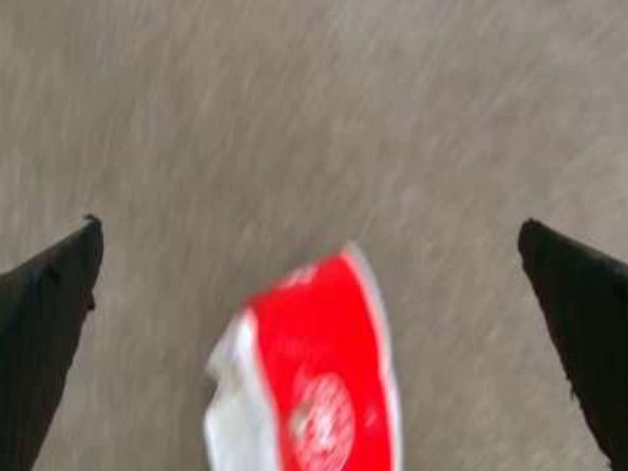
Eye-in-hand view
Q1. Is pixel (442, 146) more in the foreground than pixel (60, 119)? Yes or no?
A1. No.

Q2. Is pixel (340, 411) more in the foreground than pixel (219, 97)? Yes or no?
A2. Yes.

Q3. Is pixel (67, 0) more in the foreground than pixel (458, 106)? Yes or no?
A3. Yes.

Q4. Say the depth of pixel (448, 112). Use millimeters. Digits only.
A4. 391

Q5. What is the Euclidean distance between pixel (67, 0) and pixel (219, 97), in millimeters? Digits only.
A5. 117

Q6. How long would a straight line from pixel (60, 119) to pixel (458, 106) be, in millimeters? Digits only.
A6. 282

